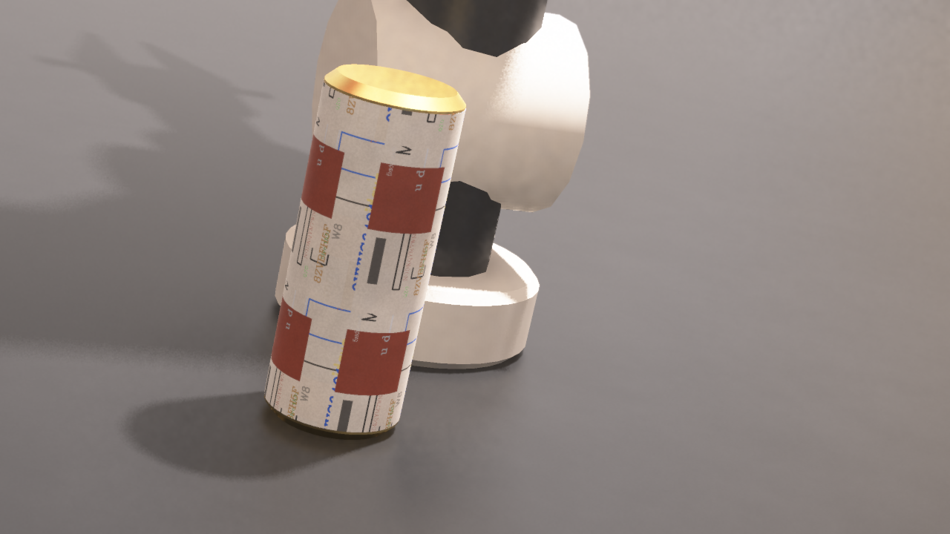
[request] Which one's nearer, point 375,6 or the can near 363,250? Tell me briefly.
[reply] The can near 363,250.
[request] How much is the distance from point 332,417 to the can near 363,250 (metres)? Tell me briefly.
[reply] Estimated: 0.066 m.
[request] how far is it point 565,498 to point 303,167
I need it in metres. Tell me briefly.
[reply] approx 0.437 m
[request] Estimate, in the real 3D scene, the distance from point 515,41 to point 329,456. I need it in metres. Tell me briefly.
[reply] ~0.206 m
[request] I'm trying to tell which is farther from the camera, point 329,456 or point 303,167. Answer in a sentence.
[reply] Point 303,167 lies farther out.
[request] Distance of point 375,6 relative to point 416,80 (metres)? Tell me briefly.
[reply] Roughly 0.090 m.
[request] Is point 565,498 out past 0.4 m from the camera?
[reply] Yes.
